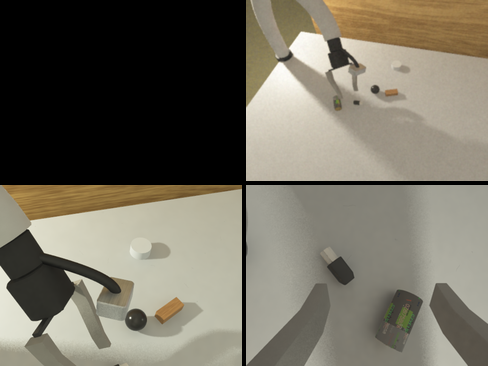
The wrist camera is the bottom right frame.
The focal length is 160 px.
What's the range from the camera to the battery at [399, 320], in mm? No need to be exact. 164
In terms of distance from the camera, does the spot at pixel [446, 201] exceed the plug at [337, 266]? Answer yes or no. yes
So how far away from us is the spot at pixel [291, 317] in this picture, in mm? No need to be exact. 155
Where along the depth axis is the spot at pixel [409, 228], counting from the camera, in mm? No need to be exact. 214
Can you measure the plug at [337, 266] to the spot at pixel [466, 189], in mm? No need to be exact. 259
Which is nearer to us in this shot, the spot at pixel [392, 195] or the spot at pixel [304, 301]? spot at pixel [304, 301]
Which has the larger distance to the camera, the spot at pixel [466, 189] or the spot at pixel [290, 273]? spot at pixel [466, 189]
